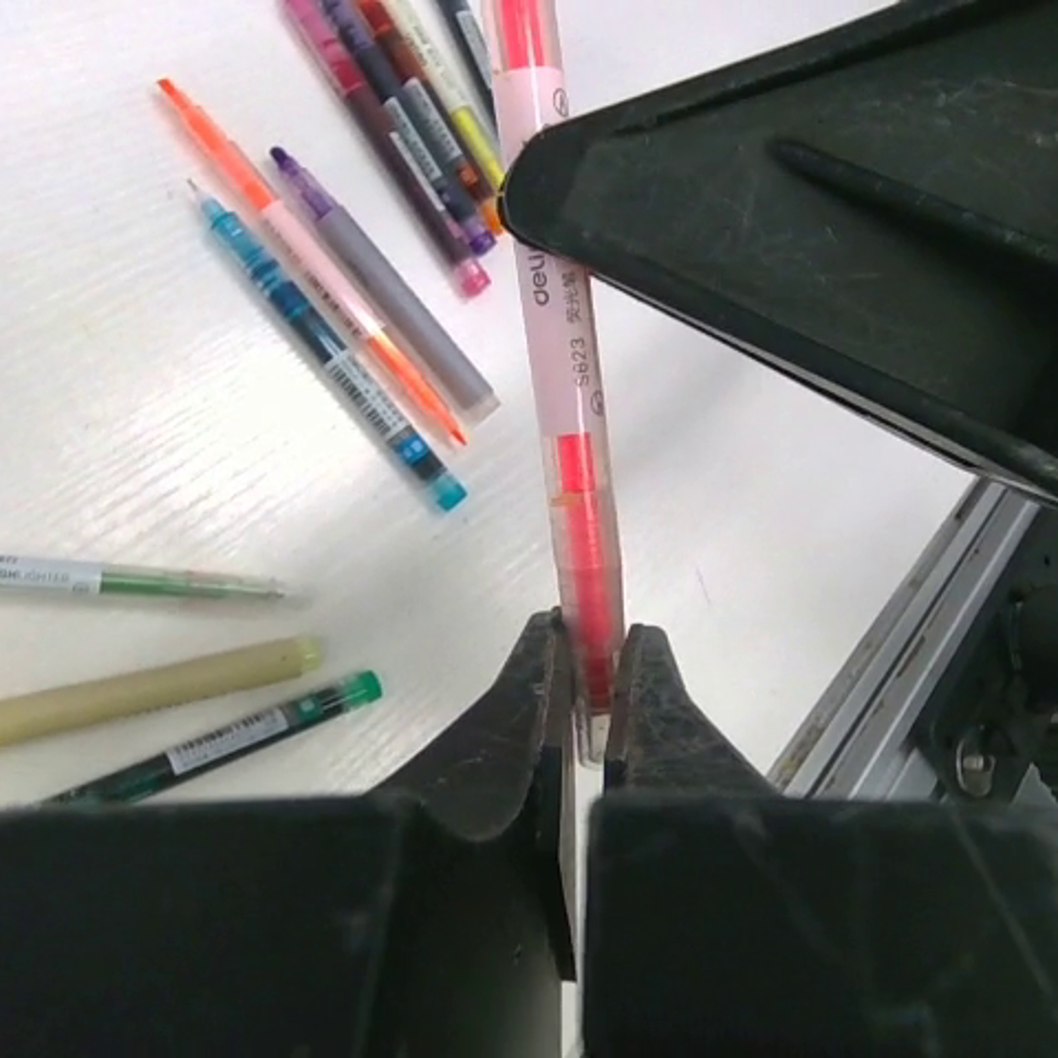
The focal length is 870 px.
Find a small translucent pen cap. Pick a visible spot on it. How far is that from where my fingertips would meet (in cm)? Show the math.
Where the fingertips would meet: at (604, 635), depth ~ 14.9 cm
Small translucent pen cap: at (303, 181), depth ~ 26.9 cm
Forward = object depth - fingertip depth = 26.9 - 14.9 = 12.0 cm
Right of the fingertips ~ -10.0 cm
Down from the fingertips ~ -12.9 cm
Straight-line distance = sqrt(forward**2 + right**2 + down**2) = sqrt(12.0**2 + (-10.0)**2 + (-12.9)**2) = 20.3 cm
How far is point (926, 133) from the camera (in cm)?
10.6
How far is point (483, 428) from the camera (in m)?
0.30
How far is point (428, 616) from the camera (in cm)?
27.5
